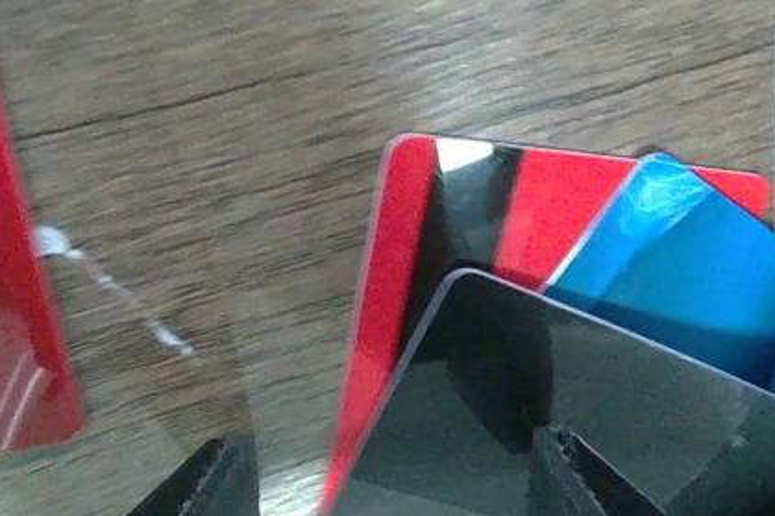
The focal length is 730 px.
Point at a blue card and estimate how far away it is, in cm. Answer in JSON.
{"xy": [676, 267], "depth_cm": 9.9}
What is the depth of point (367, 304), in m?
0.091
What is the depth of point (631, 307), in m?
0.100
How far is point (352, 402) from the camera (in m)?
0.097
